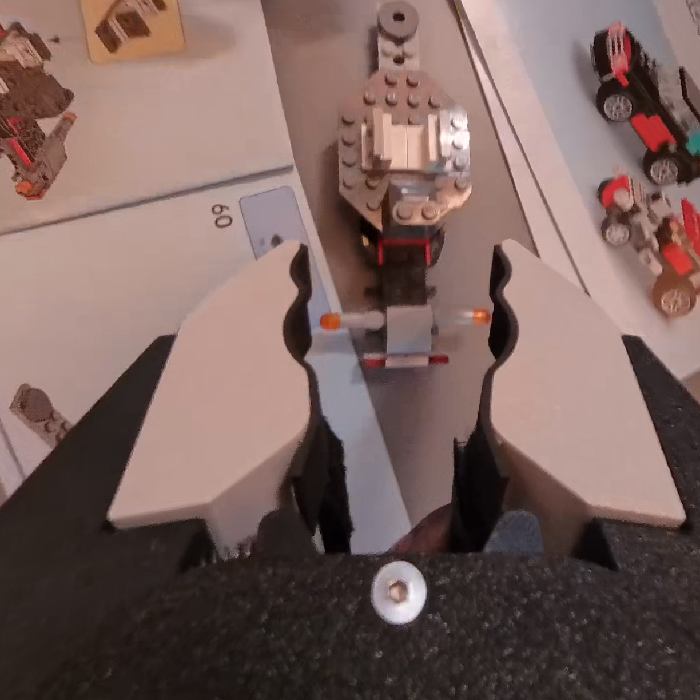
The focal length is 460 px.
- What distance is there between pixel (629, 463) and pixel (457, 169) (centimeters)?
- About 11.6 cm
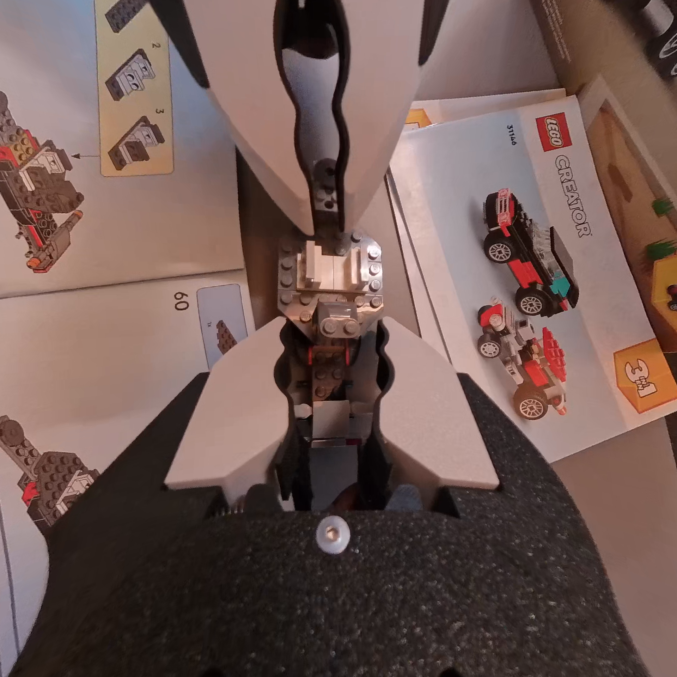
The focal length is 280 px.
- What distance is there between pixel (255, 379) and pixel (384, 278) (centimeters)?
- About 9.5 cm
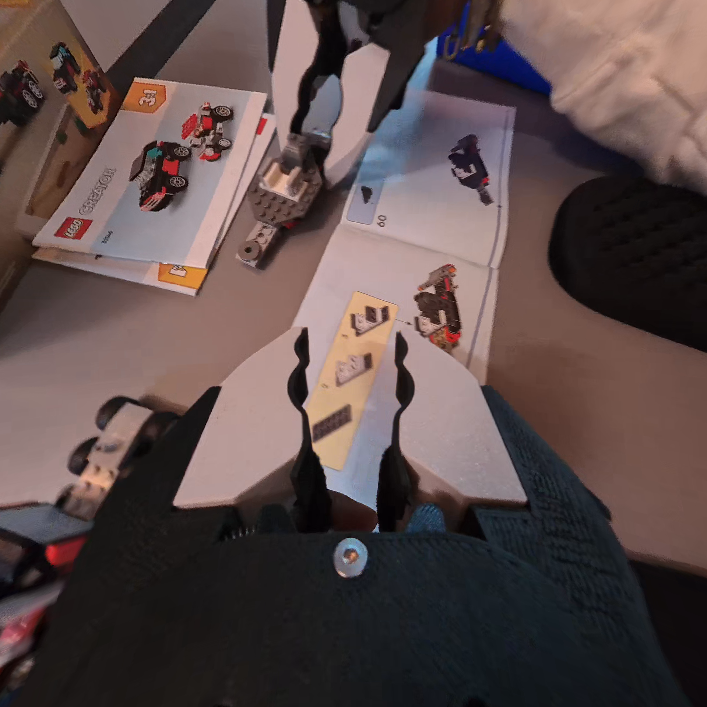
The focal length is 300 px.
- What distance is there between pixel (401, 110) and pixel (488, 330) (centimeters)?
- About 23.4 cm
